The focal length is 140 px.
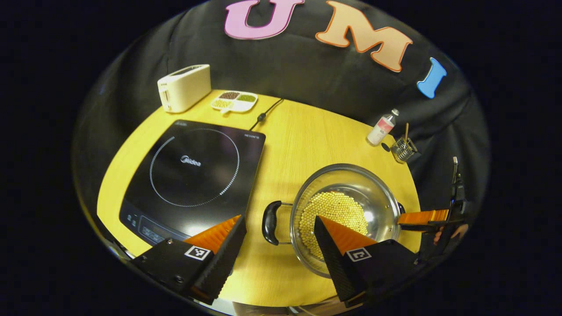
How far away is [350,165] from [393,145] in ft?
1.343

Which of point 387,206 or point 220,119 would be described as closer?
point 387,206

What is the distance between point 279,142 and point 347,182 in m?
0.211

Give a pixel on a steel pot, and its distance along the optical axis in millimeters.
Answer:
(377, 206), 251 millimeters

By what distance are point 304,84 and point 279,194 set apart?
0.454 metres

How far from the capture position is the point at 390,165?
1.365 feet

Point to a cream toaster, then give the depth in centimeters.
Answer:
[184, 87], 30.8 centimeters

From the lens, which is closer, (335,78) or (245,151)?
(245,151)

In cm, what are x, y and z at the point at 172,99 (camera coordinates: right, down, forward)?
(-36.2, -23.3, 30.9)

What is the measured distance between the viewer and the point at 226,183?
223mm

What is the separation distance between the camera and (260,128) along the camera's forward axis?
1.316ft

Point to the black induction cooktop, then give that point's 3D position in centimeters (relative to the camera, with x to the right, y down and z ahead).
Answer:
(193,171), at (-16.3, 2.0, 21.9)

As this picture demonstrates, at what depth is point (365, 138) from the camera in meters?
0.483

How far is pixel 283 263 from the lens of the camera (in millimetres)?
191

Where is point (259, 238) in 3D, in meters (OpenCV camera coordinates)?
(-0.042, 0.159, 0.218)

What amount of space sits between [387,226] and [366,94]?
0.532 m

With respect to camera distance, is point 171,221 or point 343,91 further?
point 343,91

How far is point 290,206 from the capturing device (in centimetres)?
26.7

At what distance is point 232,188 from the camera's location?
8.72 inches

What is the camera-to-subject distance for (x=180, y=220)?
16.0cm
